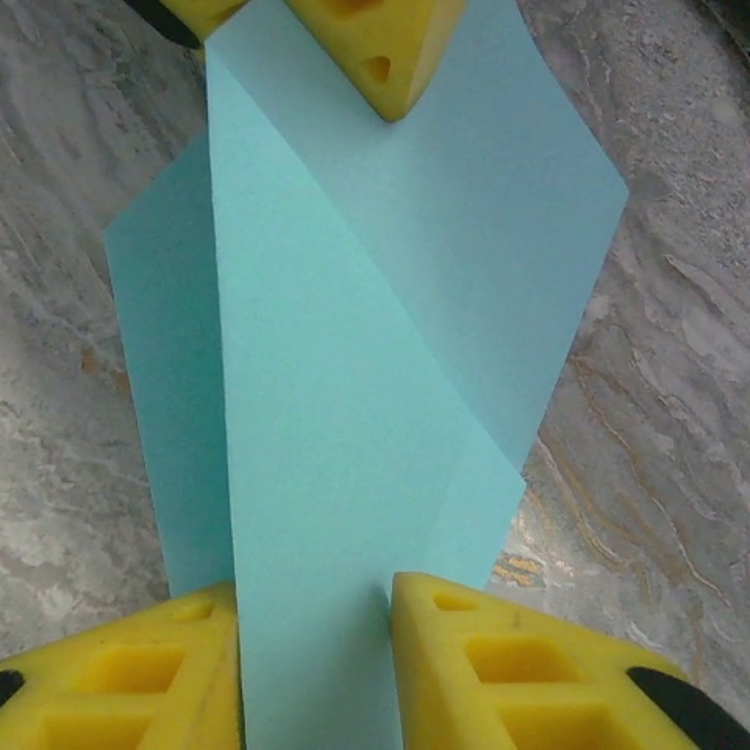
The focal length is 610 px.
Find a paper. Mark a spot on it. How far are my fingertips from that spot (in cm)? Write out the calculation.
Where the fingertips would meet: at (326, 606), depth ≈ 9.3 cm
Paper: at (371, 217), depth ≈ 9.8 cm
Forward = object depth − fingertip depth = 9.8 − 9.3 = 0.5 cm
Right of the fingertips ≈ 0.7 cm
Down from the fingertips ≈ -6.1 cm
Straight-line distance = √(forward² + right² + down²) = √(0.5² + 0.7² + (-6.1)²) = 6.2 cm
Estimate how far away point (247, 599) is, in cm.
7.9
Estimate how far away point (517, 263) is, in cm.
13.0
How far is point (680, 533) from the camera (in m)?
0.135
